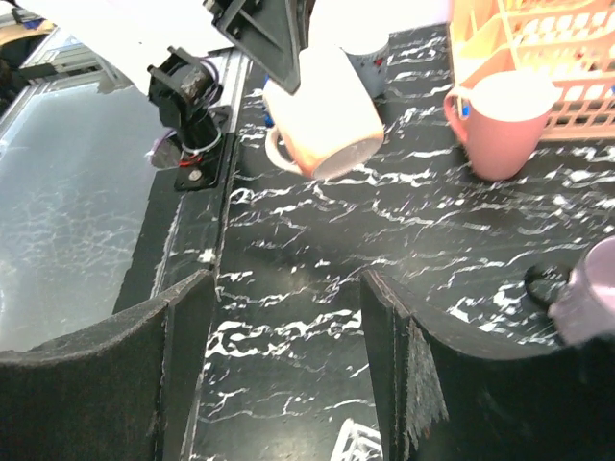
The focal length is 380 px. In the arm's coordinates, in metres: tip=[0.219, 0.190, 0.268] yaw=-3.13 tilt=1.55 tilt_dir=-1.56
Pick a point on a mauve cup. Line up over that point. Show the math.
Mauve cup: pixel (581, 307)
Where the gripper would land: (344, 421)
Offset right in the image ≈ 0.200 m
Offset up in the image ≈ 0.056 m
Image right, in the arm's axes = (cos(yaw), sin(yaw)) = (cos(-3.13), sin(-3.13)) = (-1.000, -0.012)
Image up, in the arm's axes = (-sin(yaw), cos(yaw)) = (0.012, -1.000)
Move = offset right × image right + offset up × image up = 0.200 × (-1.000, -0.012) + 0.056 × (0.012, -1.000) = (-0.199, -0.058) m
Goal = tip + move = (0.219, 0.190) + (-0.199, -0.058) = (0.020, 0.132) m
Length of the move = √((-0.199)² + (-0.058)²) = 0.207 m
Lined up before moving (within 0.02 m)? 0.207 ≥ 0.02, so no
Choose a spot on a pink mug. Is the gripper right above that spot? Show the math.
Pink mug: pixel (511, 103)
Where the gripper would land: (344, 421)
Offset right in the image ≈ 0.210 m
Offset up in the image ≈ 0.274 m
Image right, in the arm's axes = (cos(yaw), sin(yaw)) = (cos(-3.13), sin(-3.13)) = (-1.000, -0.012)
Image up, in the arm's axes = (-sin(yaw), cos(yaw)) = (0.012, -1.000)
Move = offset right × image right + offset up × image up = 0.210 × (-1.000, -0.012) + 0.274 × (0.012, -1.000) = (-0.207, -0.277) m
Goal = tip + move = (0.219, 0.190) + (-0.207, -0.277) = (0.012, -0.087) m
Length of the move = √((-0.207)² + (-0.277)²) = 0.346 m
Lined up (within 0.02 m)? 0.346 ≥ 0.02, so no
